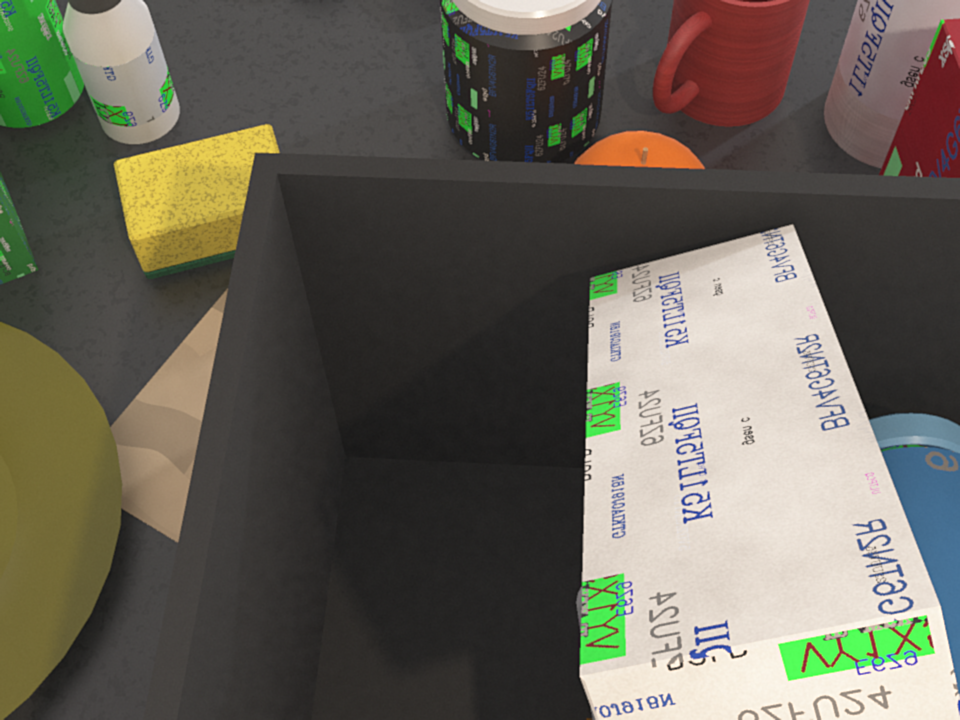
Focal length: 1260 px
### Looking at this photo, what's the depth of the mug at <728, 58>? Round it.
The camera is 68 centimeters from the mug at <728, 58>.

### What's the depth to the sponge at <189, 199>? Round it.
66 centimeters or so.

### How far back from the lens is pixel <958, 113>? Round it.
About 53 centimeters from the camera.

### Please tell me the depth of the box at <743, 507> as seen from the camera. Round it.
Roughly 29 centimeters.

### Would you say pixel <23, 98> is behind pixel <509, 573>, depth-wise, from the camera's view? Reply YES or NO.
YES.

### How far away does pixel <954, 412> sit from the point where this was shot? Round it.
54 centimeters from the camera.

